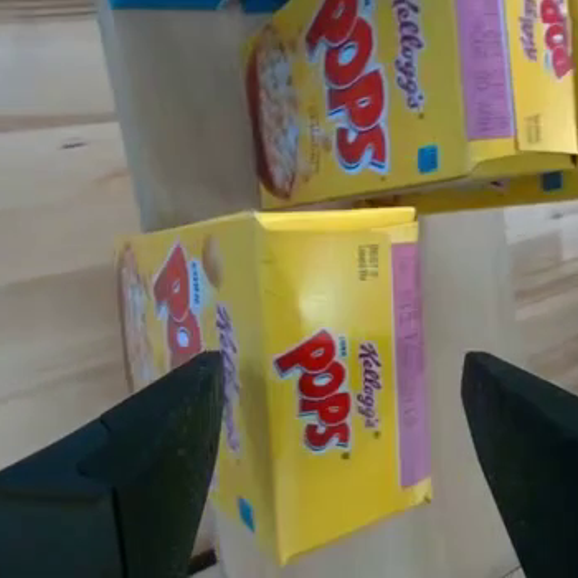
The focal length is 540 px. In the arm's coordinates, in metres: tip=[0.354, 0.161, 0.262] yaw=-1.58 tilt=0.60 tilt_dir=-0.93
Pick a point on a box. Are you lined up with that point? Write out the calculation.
Box: pixel (291, 372)
Going straight down, the gripper lands at: (347, 377)
Offset right in the picture ~ -0.013 m
Offset up in the picture ~ 0.002 m
Picture right, in the arm's axes = (cos(yaw), sin(yaw)) = (cos(-1.58), sin(-1.58)) = (-0.009, -1.000)
Picture up, in the arm's axes = (-sin(yaw), cos(yaw)) = (1.000, -0.009)
Move = offset right * picture right + offset up * picture up = -0.013 * (-0.009, -1.000) + 0.002 * (1.000, -0.009) = (0.002, 0.013) m
New position = tip + move = (0.354, 0.161) + (0.002, 0.013) = (0.356, 0.174) m
Length of the move = sqrt(0.002**2 + 0.013**2) = 0.013 m
Lined up (within 0.02 m)? 0.013 < 0.02, so yes
